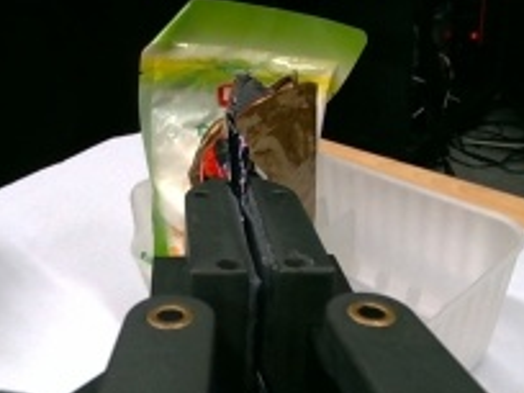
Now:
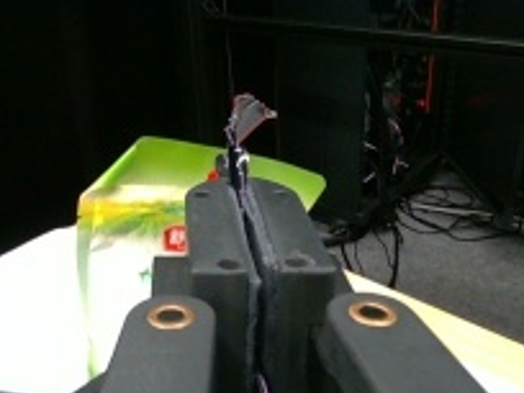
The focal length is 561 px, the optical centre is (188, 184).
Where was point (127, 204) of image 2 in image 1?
[183, 60]
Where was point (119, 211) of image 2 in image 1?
[177, 67]
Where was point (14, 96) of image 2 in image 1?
[64, 38]
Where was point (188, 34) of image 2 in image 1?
out of view
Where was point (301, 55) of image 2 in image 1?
out of view
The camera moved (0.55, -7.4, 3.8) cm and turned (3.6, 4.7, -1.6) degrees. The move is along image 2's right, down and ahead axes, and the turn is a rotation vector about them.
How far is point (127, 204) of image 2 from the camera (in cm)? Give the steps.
In image 1: (183, 60)
Lens distortion: small
Without the rotation = (183, 60) rotated by (-3.6, -4.7, 1.6) degrees = (140, 95)
Parallax in y = 95 - 204 = -109 px
Pixels from centre = 95 - 184 = -89 px
Depth = (focal length * move down - pixels from centre * move ahead) / parallax = (561 * (-7.4) - (-89) * 3.8) / (-109) = (-4151.4 - (-338.2)) / (-109) = -3813.2 / (-109) = 35.0 cm
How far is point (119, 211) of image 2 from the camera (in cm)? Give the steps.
In image 1: (177, 67)
Lens distortion: small
Without the rotation = (177, 67) rotated by (-3.6, -4.7, 1.6) degrees = (134, 102)
Parallax in y = 102 - 211 = -109 px
Pixels from centre = 102 - 184 = -82 px
Depth = (focal length * move down - pixels from centre * move ahead) / parallax = (561 * (-7.4) - (-82) * 3.8) / (-109) = (-4151.4 - (-311.6)) / (-109) = -3839.8 / (-109) = 35.2 cm
